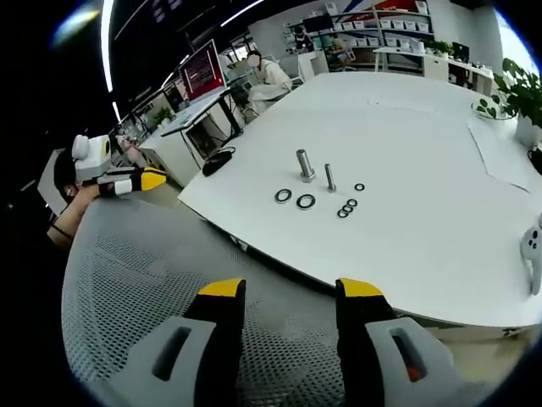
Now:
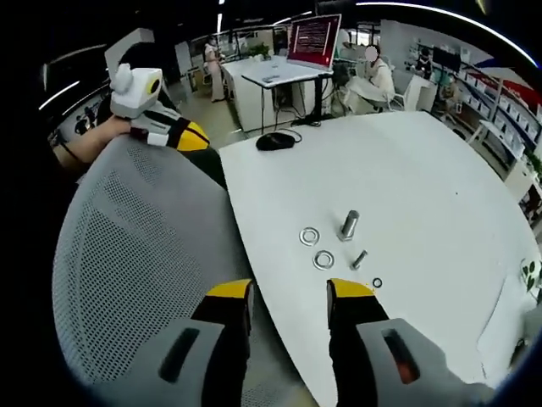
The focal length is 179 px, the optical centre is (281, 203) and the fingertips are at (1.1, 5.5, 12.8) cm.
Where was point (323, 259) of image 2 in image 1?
[305, 201]
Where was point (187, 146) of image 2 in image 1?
[149, 184]
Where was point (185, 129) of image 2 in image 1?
[143, 172]
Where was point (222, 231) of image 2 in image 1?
[210, 242]
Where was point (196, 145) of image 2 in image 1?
[157, 180]
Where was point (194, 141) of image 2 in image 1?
[153, 178]
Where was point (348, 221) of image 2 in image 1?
[302, 163]
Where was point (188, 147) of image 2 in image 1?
[151, 185]
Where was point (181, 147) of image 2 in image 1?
[145, 186]
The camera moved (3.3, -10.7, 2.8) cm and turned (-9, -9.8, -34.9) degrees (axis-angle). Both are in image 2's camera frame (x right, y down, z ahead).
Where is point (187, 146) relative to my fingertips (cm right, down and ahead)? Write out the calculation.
Same point in image 1: (149, 184)
Lens distortion: too large to triangulate
Depth by eye: about 24.5 cm
Right of the camera: about -14.9 cm
Down from the camera: about -9.0 cm
Offset = (right, down, depth) - fingertips = (-14.9, -9.0, 24.5) - (1.1, 5.5, 12.8) = (-16.0, -14.5, 11.7) cm
Is that point where the fingertips would close? no
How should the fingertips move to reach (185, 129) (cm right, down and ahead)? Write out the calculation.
Same point in image 1: (143, 172)
Lens distortion: too large to triangulate
Depth by eye: about 23.9 cm
Right of the camera: about -15.3 cm
Down from the camera: about -11.8 cm
Offset = (right, down, depth) - fingertips = (-15.3, -11.8, 23.9) - (1.1, 5.5, 12.8) = (-16.4, -17.3, 11.1) cm
Is that point where the fingertips would close? no
